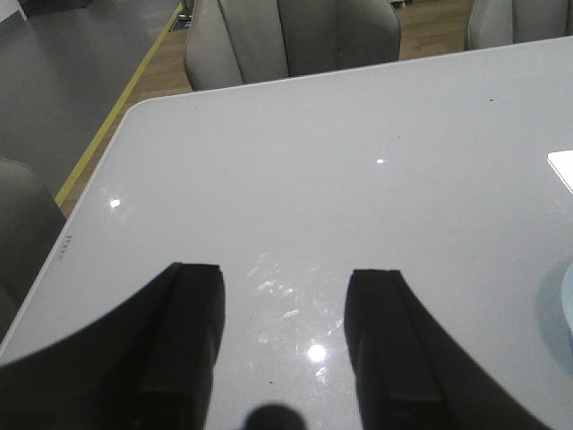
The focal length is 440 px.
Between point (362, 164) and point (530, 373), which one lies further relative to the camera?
point (362, 164)

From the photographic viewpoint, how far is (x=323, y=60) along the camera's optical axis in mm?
1073

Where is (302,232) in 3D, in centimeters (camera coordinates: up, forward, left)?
(-4.5, 52.4, -1.8)

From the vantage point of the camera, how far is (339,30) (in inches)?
40.28

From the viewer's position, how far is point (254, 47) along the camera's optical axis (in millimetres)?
1049

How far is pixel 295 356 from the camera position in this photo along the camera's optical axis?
0.40 meters

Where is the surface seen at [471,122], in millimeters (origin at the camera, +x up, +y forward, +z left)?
(104, 635, -265)

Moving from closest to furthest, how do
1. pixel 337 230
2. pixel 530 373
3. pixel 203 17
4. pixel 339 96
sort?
pixel 530 373 → pixel 337 230 → pixel 339 96 → pixel 203 17

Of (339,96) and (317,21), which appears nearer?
(339,96)

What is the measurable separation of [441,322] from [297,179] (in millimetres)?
273

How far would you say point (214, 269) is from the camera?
0.11 metres

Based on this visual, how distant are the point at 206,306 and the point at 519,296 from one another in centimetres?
39.7

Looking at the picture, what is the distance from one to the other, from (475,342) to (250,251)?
0.25 metres

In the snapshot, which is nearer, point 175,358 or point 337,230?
point 175,358

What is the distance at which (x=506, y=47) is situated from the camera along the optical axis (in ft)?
2.57

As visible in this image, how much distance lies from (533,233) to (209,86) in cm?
74.2

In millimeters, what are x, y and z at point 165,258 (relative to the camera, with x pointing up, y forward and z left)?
(-76, 528, 147)

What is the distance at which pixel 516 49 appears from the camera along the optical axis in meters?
0.77

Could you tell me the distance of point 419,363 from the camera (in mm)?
79

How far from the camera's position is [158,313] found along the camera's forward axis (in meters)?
0.09

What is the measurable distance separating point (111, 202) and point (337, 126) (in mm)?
354

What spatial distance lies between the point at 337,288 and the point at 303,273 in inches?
1.65

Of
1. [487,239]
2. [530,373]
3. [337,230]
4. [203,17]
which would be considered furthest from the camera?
[203,17]
